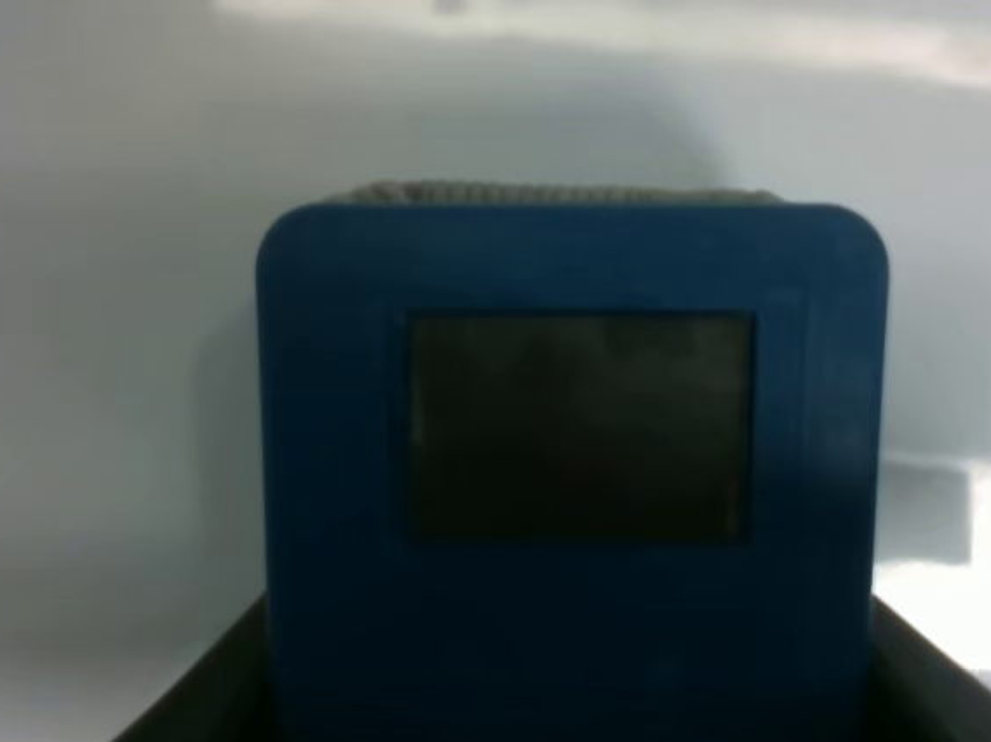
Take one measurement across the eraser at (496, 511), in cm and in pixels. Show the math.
Actual span ≈ 5.7 cm
Endpoints: (267, 511), (873, 511)
Span in the image = 873 - 267 = 606 px
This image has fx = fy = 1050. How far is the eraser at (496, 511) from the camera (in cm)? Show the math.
Depth = focal length * actual span / span in the image = 1050 * 5.7 / 606 = 9.9 cm
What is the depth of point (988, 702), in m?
0.100
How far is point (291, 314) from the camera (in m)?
0.095
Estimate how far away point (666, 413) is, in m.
0.097
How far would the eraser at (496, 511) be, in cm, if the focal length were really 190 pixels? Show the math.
Depth = focal length * actual span / span in the image = 190 * 5.7 / 606 = 1.8 cm
